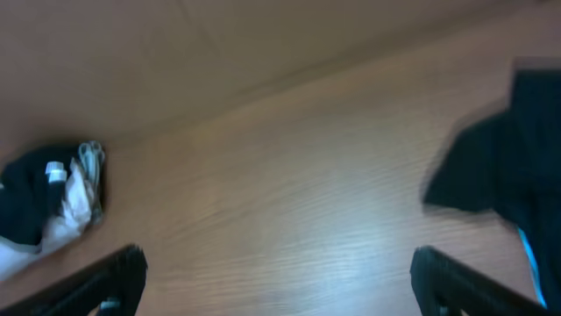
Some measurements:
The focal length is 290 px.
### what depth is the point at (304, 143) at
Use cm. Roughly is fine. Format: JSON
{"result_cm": 60}

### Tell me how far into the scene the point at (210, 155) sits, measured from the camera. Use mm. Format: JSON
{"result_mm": 661}

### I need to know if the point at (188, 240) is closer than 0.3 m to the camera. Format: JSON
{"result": false}

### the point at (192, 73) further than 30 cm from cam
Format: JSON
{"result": true}

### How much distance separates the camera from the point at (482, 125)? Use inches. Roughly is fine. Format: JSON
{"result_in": 19}

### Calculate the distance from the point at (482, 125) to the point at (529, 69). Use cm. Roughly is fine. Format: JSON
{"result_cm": 15}

